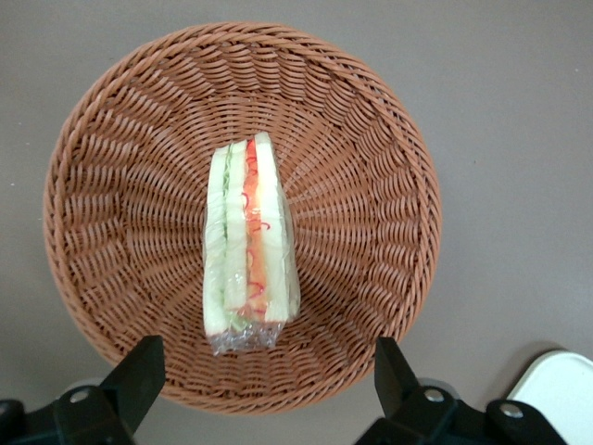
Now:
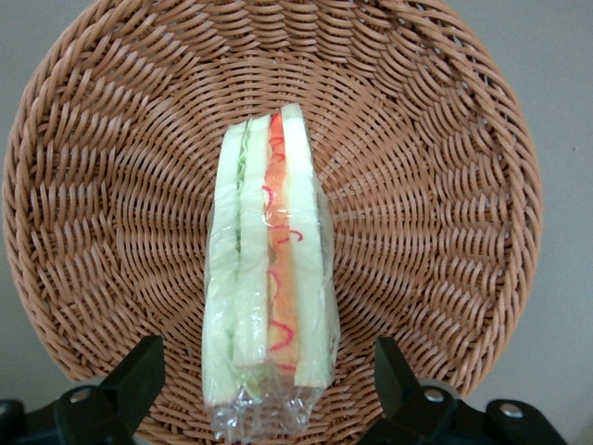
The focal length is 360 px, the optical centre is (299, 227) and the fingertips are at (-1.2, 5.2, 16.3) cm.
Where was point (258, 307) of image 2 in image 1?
[240, 270]
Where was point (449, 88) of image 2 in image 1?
[374, 121]
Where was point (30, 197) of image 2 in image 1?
[64, 204]
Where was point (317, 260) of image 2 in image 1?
[280, 242]
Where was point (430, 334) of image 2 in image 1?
[372, 303]
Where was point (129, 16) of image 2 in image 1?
[142, 72]
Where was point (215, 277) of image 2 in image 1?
[210, 255]
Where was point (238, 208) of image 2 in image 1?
[225, 208]
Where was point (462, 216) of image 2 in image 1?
[391, 213]
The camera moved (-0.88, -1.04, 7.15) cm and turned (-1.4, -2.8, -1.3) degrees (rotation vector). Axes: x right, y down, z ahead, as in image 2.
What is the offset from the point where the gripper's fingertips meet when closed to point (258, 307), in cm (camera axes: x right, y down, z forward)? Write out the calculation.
Same point in image 1: (240, 270)
Lens distortion: small
Without the rotation = (240, 270) rotated by (1.4, 2.8, 1.3) degrees = (257, 260)
Parallax in y = 260 − 307 = -47 px
Pixels from centre = 260 − 227 = 33 px
Depth = (focal length × move down − pixels from centre × move ahead) ÷ parallax = (360 × (-1.04) − 33 × 7.15) ÷ (-47) = (-374.4 − 235.95) ÷ (-47) = -610.35 ÷ (-47) = 13.0 cm
Right of the camera = (x − centre x) × depth ÷ focal length = (258 − 299) × 13.0 ÷ 360 = -1.5 cm
Down from the camera = (y − centre y) × depth ÷ focal length = (307 − 227) × 13.0 ÷ 360 = 2.9 cm
Offset = (right, down, depth) − fingertips = (-1.5, 2.9, 13.0) − (-1.2, 5.2, 16.3) = (-0.3, -2.3, -3.3) cm
Between the fingers? no
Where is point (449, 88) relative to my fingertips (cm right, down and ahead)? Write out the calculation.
Same point in image 1: (374, 121)
Lens distortion: small
Without the rotation = (374, 121) rotated by (1.4, 2.8, 1.3) degrees = (396, 112)
Parallax in x = 396 − 449 = -53 px
Pixels from centre = 396 − 299 = 97 px
Depth = (focal length × move right − pixels from centre × move ahead) ÷ parallax = (360 × (-0.88) − 97 × 7.15) ÷ (-53) = (-316.8 − 693.55) ÷ (-53) = -1010.35 ÷ (-53) = 19.1 cm
Right of the camera = (x − centre x) × depth ÷ focal length = (449 − 299) × 19.1 ÷ 360 = 8.0 cm
Down from the camera = (y − centre y) × depth ÷ focal length = (88 − 227) × 19.1 ÷ 360 = -7.4 cm
Offset = (right, down, depth) − fingertips = (8.0, -7.4, 19.1) − (-1.2, 5.2, 16.3) = (9.2, -12.6, 2.8) cm
Between the fingers? no
